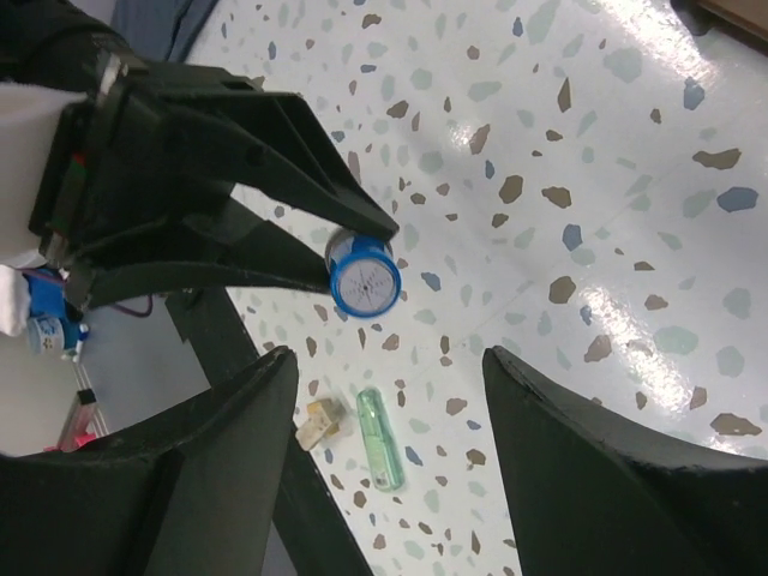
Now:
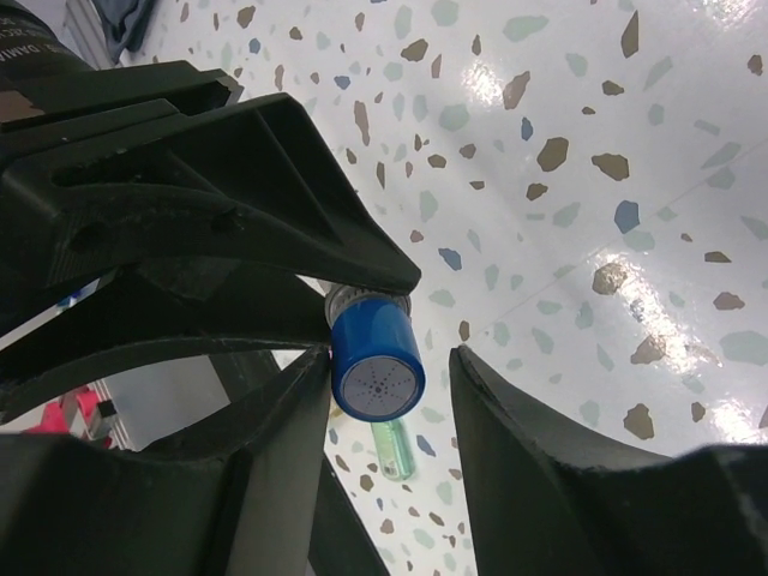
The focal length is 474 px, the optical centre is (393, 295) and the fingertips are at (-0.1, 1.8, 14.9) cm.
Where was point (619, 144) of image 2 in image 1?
[562, 179]
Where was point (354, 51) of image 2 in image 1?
[348, 110]
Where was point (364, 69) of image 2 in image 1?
[356, 125]
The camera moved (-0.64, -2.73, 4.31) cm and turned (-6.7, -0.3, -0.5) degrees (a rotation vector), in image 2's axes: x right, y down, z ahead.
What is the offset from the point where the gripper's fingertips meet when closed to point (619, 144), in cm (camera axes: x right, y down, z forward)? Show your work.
In image 1: (562, 179)
Lens distortion: small
With the camera's turn undone = (562, 179) rotated by (6.7, 0.3, 0.5) degrees = (572, 120)
Shift in x = 572 - 619 = -47 px
Pixels from centre = 572 - 393 = 179 px
Depth = (focal length * move right - pixels from centre * move ahead) / shift = (474 * (-0.64) - 179 * 4.31) / (-47) = (-303.36 - 771.49) / (-47) = -1074.85 / (-47) = 22.9 cm
Right of the camera = (x - centre x) * depth / focal length = (619 - 393) * 22.9 / 474 = 10.9 cm
Down from the camera = (y - centre y) * depth / focal length = (144 - 295) * 22.9 / 474 = -7.3 cm
From the fingertips = (right, down, depth) - fingertips = (10.9, -7.3, 22.9) - (-0.1, 1.8, 14.9) = (11.0, -9.1, 8.0) cm
If I closed now, would that point be between the fingertips? no
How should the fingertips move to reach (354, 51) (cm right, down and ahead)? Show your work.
In image 1: (348, 110)
Lens distortion: small
With the camera's turn undone = (348, 110) rotated by (6.7, 0.3, 0.5) degrees = (350, 42)
Shift in y = 42 - 51 = -9 px, too small to triangulate
Depth by eye: about 31.8 cm
Right of the camera: about -2.6 cm
Down from the camera: about -16.6 cm
From the fingertips = (right, down, depth) - fingertips = (-2.6, -16.6, 31.8) - (-0.1, 1.8, 14.9) = (-2.5, -18.4, 16.9) cm
If I closed now, would that point be between the fingertips? no
